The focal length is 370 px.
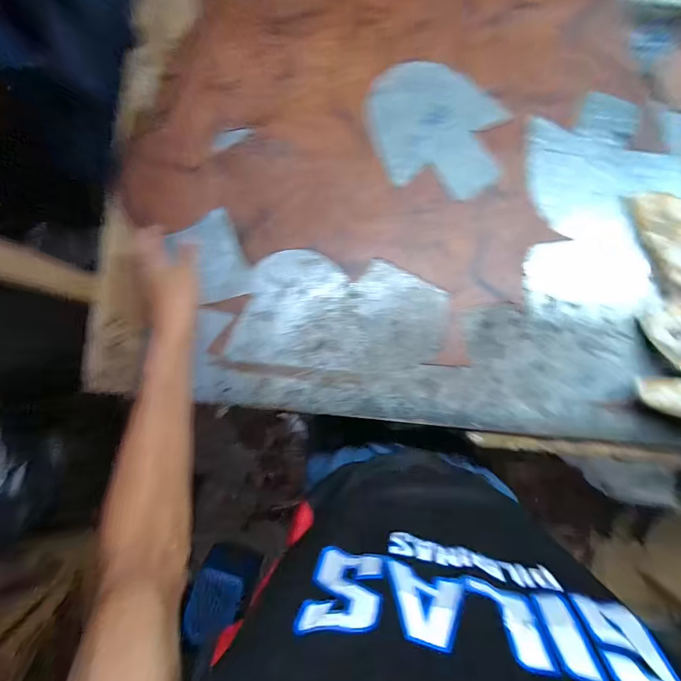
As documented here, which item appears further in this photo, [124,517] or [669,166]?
[669,166]

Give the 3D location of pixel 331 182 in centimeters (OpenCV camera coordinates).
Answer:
(-1.2, -23.2, 54.2)

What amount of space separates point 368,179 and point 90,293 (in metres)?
0.428

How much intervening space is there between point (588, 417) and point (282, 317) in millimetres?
438

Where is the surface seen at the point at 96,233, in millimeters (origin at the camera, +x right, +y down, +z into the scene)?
(-347, -152, 529)

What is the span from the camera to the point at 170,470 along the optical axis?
1.187 ft

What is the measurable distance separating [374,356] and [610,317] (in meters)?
0.338

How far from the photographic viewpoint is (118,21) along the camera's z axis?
21.37 inches

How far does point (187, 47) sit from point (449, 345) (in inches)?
23.51

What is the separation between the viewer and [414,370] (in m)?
0.511

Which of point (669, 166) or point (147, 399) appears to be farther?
point (669, 166)

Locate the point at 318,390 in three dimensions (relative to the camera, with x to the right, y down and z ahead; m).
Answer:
(-0.030, 0.069, 0.505)

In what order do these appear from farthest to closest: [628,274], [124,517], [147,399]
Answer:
[628,274] → [147,399] → [124,517]

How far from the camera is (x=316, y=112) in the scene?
0.544m

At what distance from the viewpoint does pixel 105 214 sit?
1.753 feet

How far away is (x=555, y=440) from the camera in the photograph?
1.609 ft

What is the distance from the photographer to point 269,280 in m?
0.527

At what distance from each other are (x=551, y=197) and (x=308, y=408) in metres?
0.468

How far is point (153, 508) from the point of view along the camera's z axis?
33.7 centimetres

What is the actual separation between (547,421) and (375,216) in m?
0.374

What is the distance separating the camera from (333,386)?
1.664ft

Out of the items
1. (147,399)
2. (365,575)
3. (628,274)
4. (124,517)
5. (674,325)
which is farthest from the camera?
(628,274)

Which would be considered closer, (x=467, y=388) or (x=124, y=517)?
(x=124, y=517)
